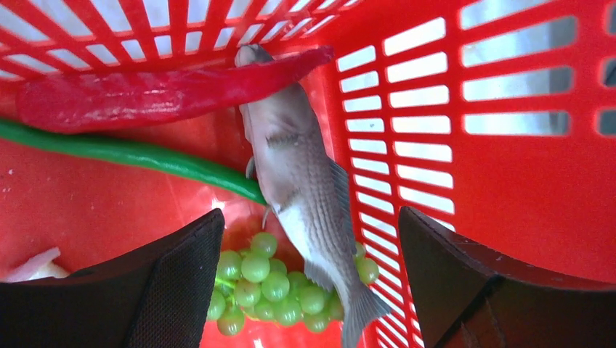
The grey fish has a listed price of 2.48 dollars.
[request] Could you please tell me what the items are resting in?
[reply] A red slotted basket
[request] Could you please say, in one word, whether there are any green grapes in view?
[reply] Yes
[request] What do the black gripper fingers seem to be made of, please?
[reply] Plastic or rubber
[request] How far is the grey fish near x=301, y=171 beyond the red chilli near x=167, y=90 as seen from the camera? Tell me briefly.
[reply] Depth-wise, the grey fish near x=301, y=171 exceeds the red chilli near x=167, y=90 by 28 mm.
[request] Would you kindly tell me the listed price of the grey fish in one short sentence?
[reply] The grey fish has a listed price of 2.48 dollars.
